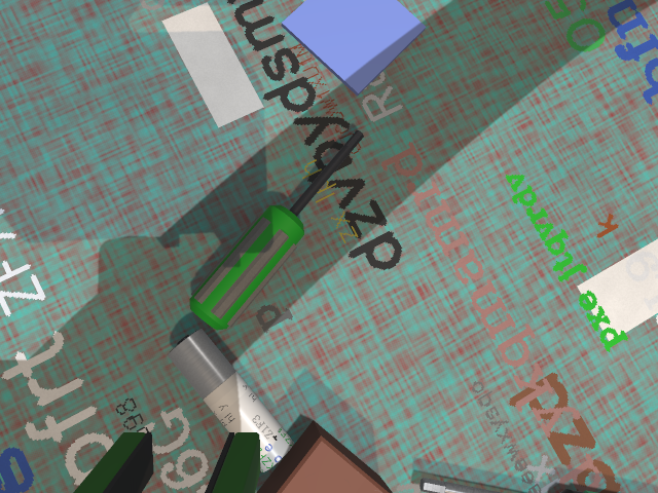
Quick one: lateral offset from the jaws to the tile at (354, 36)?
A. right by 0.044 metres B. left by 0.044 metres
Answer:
A
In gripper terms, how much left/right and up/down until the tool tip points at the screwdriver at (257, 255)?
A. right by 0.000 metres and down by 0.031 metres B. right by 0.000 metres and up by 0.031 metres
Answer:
B
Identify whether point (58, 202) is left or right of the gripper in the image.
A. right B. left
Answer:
B
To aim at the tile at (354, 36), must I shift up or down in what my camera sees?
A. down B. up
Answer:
B
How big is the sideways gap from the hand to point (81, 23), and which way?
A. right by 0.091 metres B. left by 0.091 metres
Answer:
B
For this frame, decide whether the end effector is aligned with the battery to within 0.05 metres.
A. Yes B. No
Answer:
A
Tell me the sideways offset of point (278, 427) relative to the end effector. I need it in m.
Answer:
Right by 0.010 metres
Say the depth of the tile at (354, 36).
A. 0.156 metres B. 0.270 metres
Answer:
B
